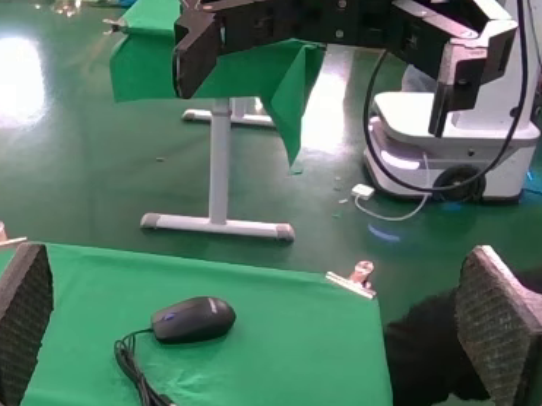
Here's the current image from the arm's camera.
Q1. Could you work out the distance between the spot at x=152, y=373 and the spot at x=31, y=92 in feet?
A1. Approximately 9 feet.

Q2. Is the black mouse located at x=193, y=319 more remote from the camera than the spot at x=363, y=200? Write 1 for yes and 0 for no.
A2. 0

Q3. Looking at this photo, what's the depth of the spot at x=262, y=156 in feet?
A3. Depth: 9 feet.

